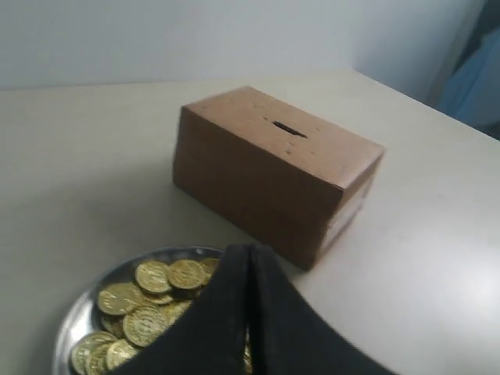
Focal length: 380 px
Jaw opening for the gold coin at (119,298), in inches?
1.3in
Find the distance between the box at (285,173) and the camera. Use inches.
Estimated at 14.7in.
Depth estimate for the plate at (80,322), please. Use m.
The depth is 0.293m.
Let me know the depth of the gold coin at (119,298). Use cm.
Somewhere near 31.2cm.
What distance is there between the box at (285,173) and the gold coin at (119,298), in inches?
roughly 7.2in
